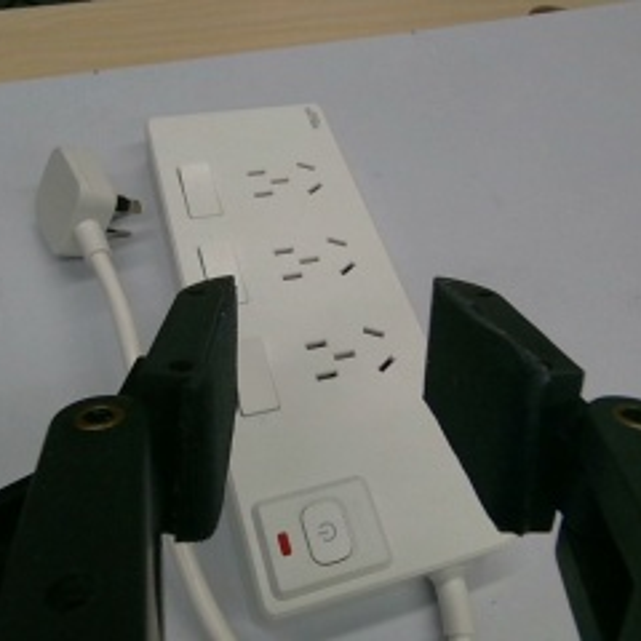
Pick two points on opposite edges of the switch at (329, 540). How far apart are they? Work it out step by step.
True size ≈ 1.8 cm
Opposite edges: (319, 504), (336, 563)
Apparent size = √((336 − 319)² + (563 − 504)²) = 61 px
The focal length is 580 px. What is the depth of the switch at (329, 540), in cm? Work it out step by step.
Depth = focal length × true size / apparent size = 580 × 1.8 / 61 = 17.1 cm
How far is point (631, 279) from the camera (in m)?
0.28
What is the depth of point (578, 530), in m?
0.07
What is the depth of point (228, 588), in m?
0.19
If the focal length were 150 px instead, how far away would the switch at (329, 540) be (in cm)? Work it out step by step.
Depth = focal length × true size / apparent size = 150 × 1.8 / 61 = 4.4 cm
